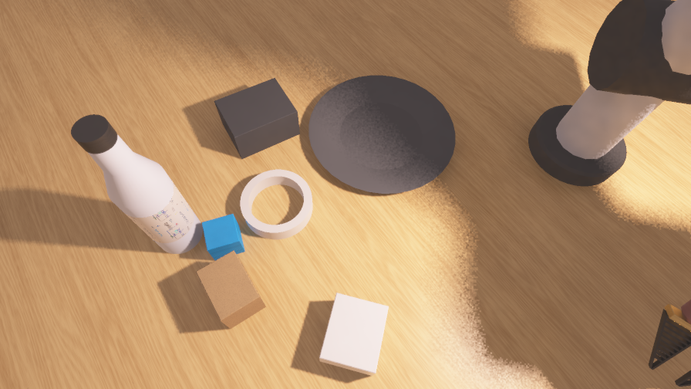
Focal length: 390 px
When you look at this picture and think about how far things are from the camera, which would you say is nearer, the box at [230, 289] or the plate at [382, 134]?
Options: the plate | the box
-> the box
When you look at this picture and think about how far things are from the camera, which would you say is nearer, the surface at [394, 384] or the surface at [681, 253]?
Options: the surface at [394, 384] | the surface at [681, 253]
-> the surface at [394, 384]
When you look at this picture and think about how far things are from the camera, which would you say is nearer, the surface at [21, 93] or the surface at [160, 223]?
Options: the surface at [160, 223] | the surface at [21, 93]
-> the surface at [160, 223]
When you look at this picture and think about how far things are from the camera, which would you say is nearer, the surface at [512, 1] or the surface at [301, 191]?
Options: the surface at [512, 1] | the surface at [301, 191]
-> the surface at [301, 191]
